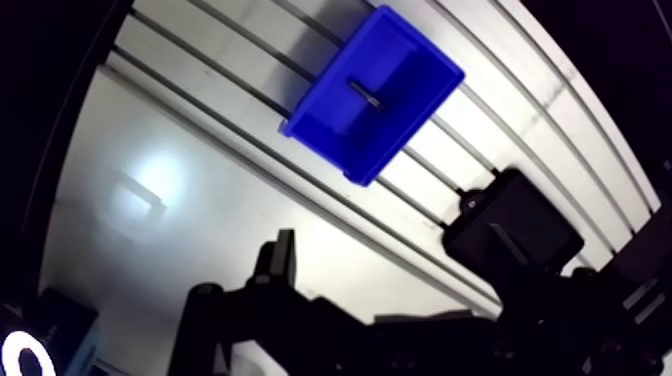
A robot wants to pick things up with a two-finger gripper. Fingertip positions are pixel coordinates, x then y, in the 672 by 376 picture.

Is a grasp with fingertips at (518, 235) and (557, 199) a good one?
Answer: Yes

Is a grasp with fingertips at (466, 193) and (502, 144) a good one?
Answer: No

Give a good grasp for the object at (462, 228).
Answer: [[513, 233], [553, 192]]

